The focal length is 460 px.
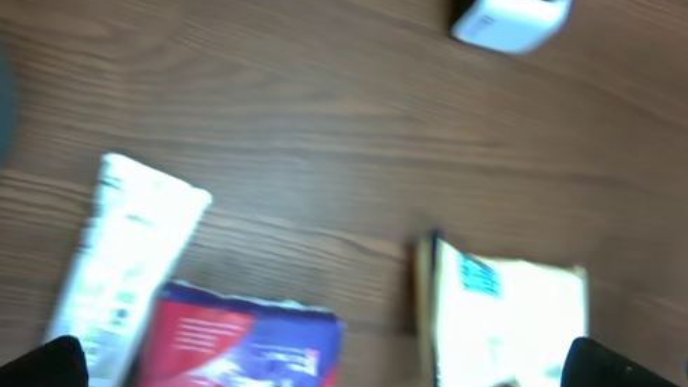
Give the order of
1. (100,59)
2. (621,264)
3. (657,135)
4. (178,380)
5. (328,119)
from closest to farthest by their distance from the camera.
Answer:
(178,380) → (100,59) → (328,119) → (621,264) → (657,135)

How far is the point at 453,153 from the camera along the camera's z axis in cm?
44.6

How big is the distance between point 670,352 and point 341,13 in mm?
519

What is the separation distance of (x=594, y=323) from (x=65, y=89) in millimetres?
543

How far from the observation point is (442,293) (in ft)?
1.18

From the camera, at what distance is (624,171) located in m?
0.54

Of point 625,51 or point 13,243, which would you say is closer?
point 13,243

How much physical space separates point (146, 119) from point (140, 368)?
0.18m

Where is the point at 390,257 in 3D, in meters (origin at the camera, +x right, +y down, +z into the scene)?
(0.041, 0.057, 0.407)

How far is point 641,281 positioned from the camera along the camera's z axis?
0.53m

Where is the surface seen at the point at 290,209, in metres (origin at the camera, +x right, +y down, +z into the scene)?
(-0.044, 0.013, 0.376)

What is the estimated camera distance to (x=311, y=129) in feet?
1.29

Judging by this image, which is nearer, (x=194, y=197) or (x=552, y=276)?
(x=194, y=197)

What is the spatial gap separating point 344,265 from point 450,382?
12.2cm

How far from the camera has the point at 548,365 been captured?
0.43m

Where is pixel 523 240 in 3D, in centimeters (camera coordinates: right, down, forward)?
(18.0, 4.7, 46.8)

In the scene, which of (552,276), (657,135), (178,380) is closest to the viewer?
(178,380)

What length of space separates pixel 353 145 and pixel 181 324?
0.21 metres

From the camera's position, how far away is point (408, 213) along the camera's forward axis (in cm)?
41.9

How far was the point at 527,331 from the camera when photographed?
420 mm

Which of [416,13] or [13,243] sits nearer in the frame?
[13,243]

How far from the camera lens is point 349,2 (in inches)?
16.58

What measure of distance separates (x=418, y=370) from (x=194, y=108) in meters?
0.29
